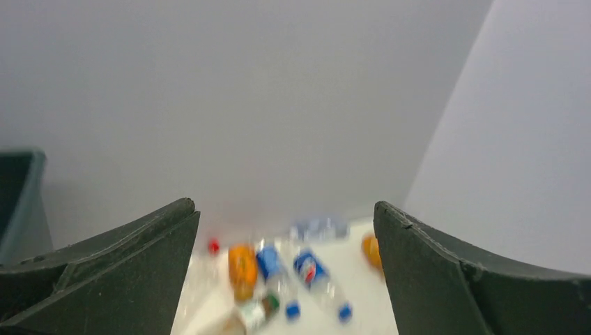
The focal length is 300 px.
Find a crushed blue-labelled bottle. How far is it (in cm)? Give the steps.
Location: (320, 228)
Edge pixels: (318, 216), (319, 241)
Apparent size = sqrt((319 - 318)^2 + (241 - 216)^2) = 25 px
Actual size: about 6.8 cm
Depth = focal length * actual size / apparent size = 300 * 6.8 / 25 = 81.6 cm
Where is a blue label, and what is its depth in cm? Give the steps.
Location: (311, 270)
Edge pixels: (298, 254), (317, 279)
Apparent size = sqrt((317 - 298)^2 + (279 - 254)^2) = 31 px
Actual size: about 7.1 cm
Depth = focal length * actual size / apparent size = 300 * 7.1 / 31 = 68.7 cm
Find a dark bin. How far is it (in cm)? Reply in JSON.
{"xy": [25, 239], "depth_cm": 31.6}
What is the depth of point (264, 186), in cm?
70.4
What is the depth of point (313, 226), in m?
0.848
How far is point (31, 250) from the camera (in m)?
0.339
